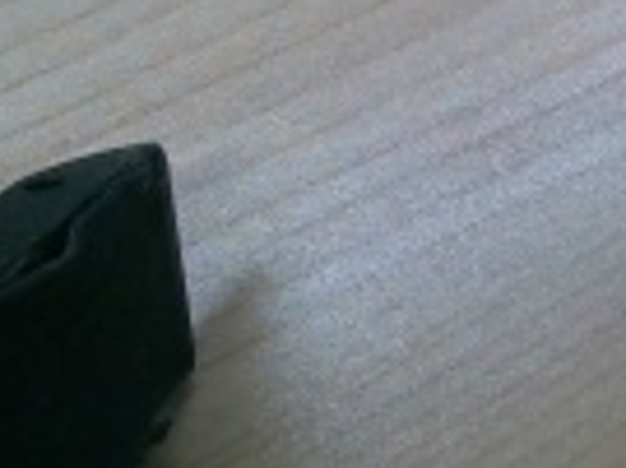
1. depth of the surface at <206, 210>
[a] 2.4 in
[b] 0.7 in
[c] 4.3 in
[d] 1.3 in
c
2. Of the surface at <44, 349> and the surface at <141, 108>, which one is farther from the camera?
[a] the surface at <44, 349>
[b] the surface at <141, 108>
b
3. what depth is the surface at <303, 289> at
[a] 4.1 in
[b] 2.8 in
a
4. Tell me the distance between the surface at <359, 192> and the surface at <197, 294>.
0.7 in.
5. Checking: how far is the surface at <359, 192> from my camera right now?
[a] 4.2 in
[b] 12.1 in
[c] 7.1 in
a
6. What distance separates the surface at <303, 289> from the surface at <44, 349>?
[a] 1.4 in
[b] 0.4 in
[c] 0.7 in
a
